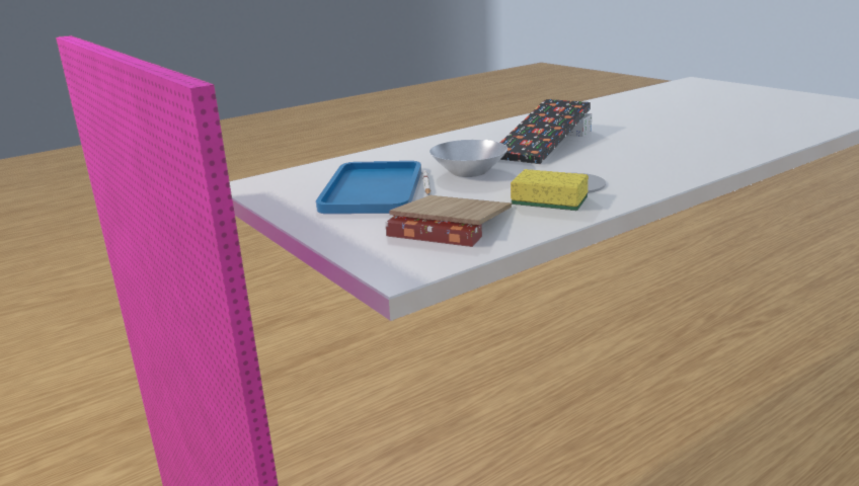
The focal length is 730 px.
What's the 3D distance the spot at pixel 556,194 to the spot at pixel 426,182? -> around 8.6 in
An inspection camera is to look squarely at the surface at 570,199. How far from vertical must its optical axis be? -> around 88°
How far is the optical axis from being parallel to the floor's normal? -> around 67°
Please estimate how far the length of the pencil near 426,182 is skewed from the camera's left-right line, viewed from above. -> around 87°
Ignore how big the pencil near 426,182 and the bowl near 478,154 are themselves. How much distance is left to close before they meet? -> around 0.9 in
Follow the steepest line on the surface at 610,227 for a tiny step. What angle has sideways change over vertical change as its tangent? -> around 0°
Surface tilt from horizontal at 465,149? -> around 48°
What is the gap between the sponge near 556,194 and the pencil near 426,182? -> around 4.9 in
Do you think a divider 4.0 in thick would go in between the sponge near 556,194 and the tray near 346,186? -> yes
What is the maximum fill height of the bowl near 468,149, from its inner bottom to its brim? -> around 1.4 in
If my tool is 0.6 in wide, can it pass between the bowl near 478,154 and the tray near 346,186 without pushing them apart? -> yes
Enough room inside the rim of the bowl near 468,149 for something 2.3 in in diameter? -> yes
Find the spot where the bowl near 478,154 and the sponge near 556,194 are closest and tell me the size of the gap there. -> around 2.8 in
